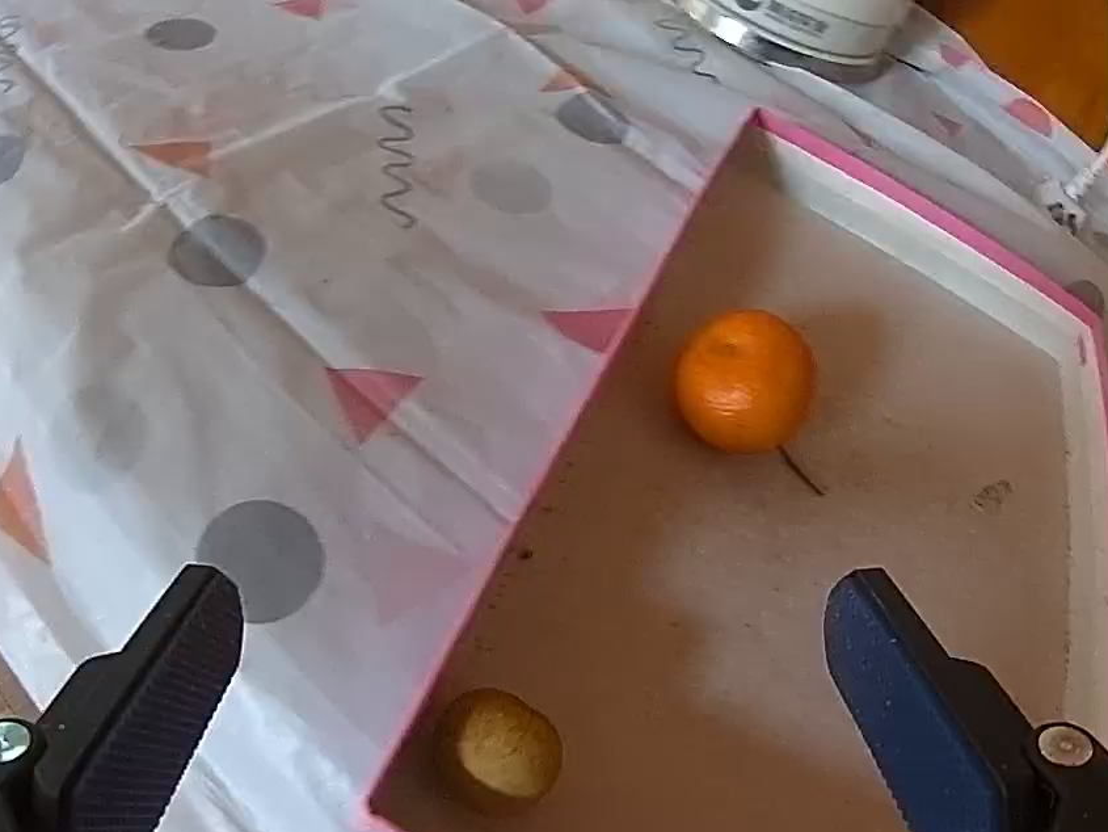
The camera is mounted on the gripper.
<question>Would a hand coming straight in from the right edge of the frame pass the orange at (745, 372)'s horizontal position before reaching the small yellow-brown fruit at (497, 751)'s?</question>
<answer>yes</answer>
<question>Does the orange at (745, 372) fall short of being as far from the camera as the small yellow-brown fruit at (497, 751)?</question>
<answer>no</answer>
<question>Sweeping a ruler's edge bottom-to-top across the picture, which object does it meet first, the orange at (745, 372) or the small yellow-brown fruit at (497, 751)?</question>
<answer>the small yellow-brown fruit</answer>
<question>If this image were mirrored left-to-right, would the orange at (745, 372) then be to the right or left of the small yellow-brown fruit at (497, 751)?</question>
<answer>left</answer>
